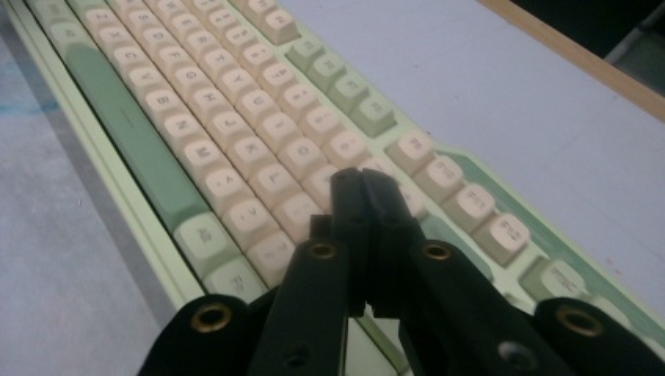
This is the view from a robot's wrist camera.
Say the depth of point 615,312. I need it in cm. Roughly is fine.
12 cm from the camera.
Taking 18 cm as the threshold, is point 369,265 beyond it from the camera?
no
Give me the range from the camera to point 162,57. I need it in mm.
I'd estimate 177 mm.
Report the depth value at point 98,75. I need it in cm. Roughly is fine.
It's 16 cm away.
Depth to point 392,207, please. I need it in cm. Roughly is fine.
8 cm.
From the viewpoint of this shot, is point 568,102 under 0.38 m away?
yes
